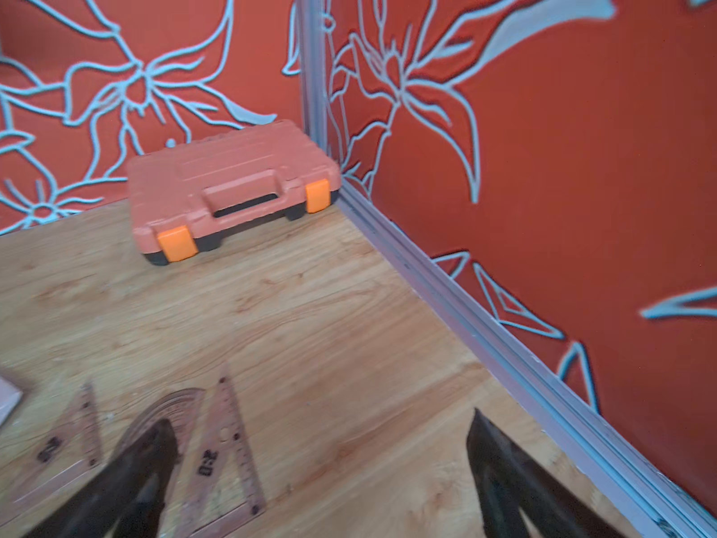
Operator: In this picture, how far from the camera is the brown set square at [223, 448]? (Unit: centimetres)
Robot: Estimated at 23.0 cm.
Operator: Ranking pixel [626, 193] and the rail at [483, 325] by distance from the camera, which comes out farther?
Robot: It's the rail at [483, 325].
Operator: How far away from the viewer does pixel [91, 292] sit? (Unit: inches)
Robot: Around 12.5 in.
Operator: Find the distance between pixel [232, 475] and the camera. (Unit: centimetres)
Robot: Approximately 22.0 cm.
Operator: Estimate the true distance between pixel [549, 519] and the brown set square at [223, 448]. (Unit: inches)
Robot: My estimate is 9.2 in.
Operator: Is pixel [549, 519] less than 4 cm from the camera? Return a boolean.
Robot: false
